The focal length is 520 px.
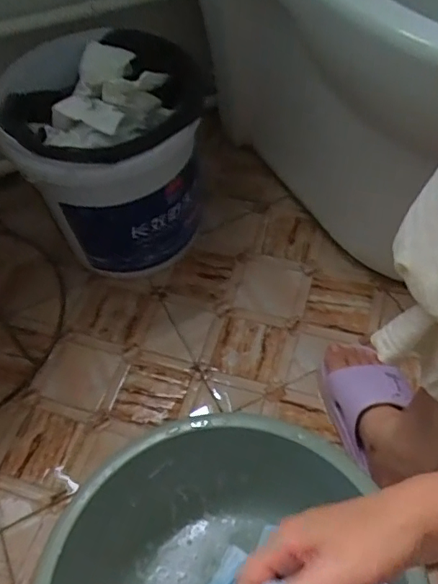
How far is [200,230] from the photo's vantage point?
2.748 ft

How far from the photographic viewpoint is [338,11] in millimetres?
525

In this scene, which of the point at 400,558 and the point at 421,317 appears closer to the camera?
the point at 400,558

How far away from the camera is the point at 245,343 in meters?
0.73

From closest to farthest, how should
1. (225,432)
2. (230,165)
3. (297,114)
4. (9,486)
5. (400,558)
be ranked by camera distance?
(400,558) → (225,432) → (9,486) → (297,114) → (230,165)

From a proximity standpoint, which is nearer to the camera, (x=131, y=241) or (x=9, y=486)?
(x=9, y=486)

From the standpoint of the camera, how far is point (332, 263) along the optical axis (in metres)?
0.79

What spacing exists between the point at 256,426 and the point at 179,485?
13.2 centimetres

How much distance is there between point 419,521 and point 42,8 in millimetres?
828

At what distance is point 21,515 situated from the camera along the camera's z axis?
0.62 m

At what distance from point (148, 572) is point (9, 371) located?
0.33m

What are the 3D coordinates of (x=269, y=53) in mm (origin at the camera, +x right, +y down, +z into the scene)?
(71, -332, 732)

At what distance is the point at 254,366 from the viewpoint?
71.2 centimetres

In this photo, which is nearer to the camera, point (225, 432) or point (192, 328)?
point (225, 432)

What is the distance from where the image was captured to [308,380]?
69.7cm

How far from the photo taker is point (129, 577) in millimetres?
569

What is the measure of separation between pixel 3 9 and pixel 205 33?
0.31m

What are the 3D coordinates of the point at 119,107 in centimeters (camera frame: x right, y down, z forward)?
(-12.0, -22.3, 63.2)

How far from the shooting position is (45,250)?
0.86 m

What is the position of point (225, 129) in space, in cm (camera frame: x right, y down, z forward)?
(1.1, -30.3, 97.5)

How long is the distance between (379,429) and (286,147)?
517 millimetres

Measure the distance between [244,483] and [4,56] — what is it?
0.76m

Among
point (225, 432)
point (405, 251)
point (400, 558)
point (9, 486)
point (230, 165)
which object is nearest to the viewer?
point (400, 558)
